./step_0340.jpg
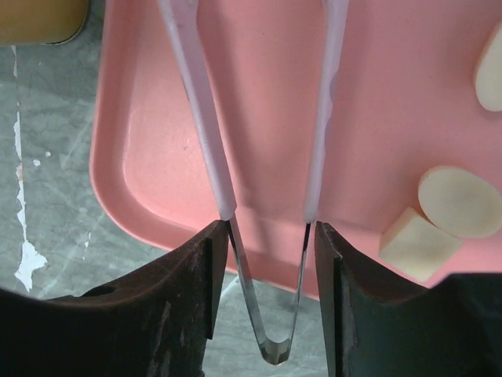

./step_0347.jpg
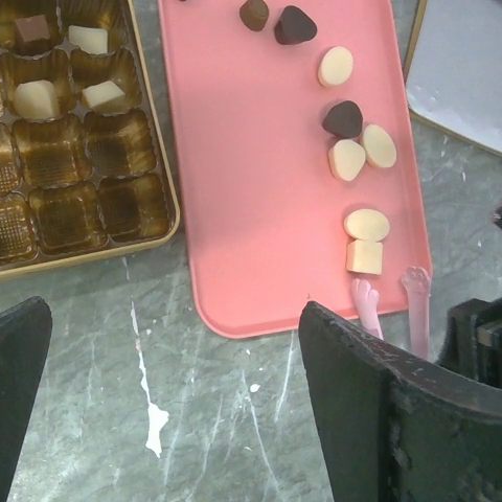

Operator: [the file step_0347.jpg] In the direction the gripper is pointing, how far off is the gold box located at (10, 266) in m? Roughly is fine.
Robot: Around 0.08 m forward.
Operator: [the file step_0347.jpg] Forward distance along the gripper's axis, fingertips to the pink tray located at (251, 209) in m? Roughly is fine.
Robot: That'd be 0.18 m.
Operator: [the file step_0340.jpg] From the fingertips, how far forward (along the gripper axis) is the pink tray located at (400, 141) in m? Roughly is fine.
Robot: 0.03 m forward.
